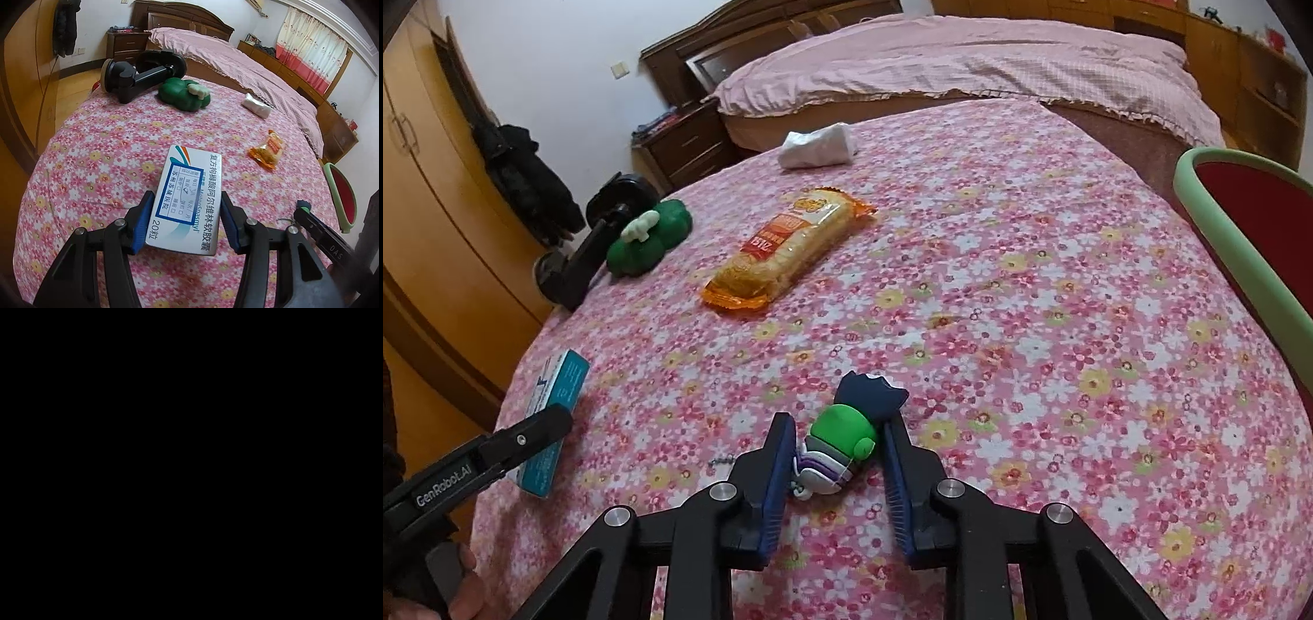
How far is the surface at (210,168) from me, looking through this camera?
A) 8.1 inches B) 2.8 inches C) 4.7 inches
C) 4.7 inches
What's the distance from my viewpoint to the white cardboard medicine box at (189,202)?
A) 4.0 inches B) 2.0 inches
A) 4.0 inches
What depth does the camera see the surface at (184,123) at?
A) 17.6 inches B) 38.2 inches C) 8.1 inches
C) 8.1 inches
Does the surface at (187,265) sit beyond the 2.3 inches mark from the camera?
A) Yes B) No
A) Yes
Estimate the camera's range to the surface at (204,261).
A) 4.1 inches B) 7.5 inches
A) 4.1 inches
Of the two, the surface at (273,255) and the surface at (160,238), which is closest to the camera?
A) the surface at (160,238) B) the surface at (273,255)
A) the surface at (160,238)
